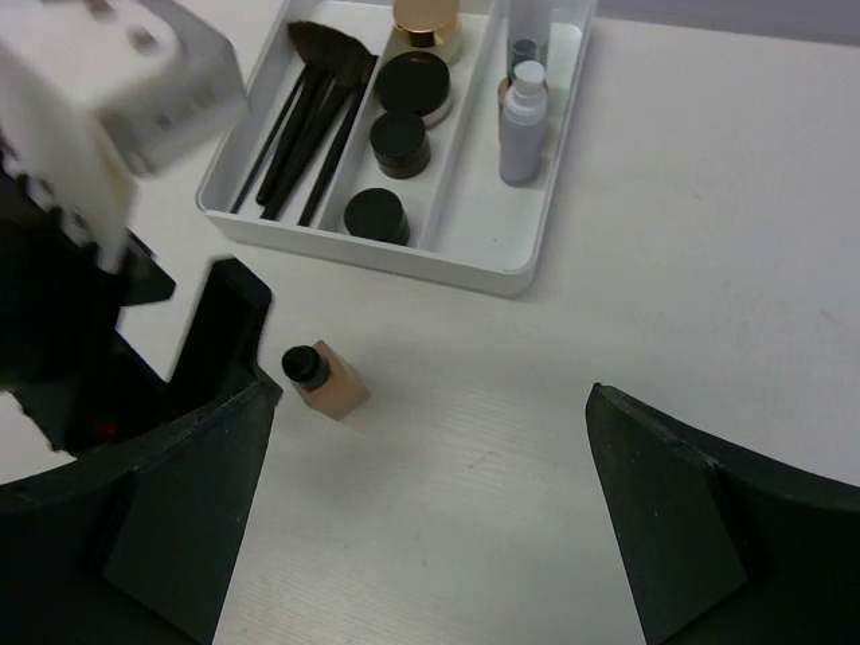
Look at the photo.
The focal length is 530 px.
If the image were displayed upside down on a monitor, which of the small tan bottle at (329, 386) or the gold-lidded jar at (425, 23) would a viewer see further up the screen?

the small tan bottle

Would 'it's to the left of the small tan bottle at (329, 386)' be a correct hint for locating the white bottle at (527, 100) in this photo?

no

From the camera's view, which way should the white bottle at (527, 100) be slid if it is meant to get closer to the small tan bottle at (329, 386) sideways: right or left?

left

